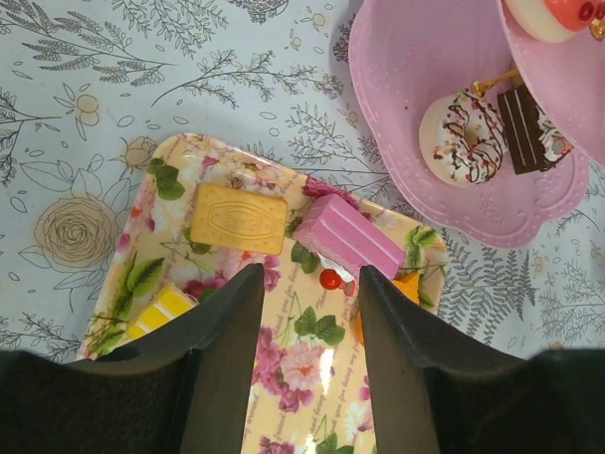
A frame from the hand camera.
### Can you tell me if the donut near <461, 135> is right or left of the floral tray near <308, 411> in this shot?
right

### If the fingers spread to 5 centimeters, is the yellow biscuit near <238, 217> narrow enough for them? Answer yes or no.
yes

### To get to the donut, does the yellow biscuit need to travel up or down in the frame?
up

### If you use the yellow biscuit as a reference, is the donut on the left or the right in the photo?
right

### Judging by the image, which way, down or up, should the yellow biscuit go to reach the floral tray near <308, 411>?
down

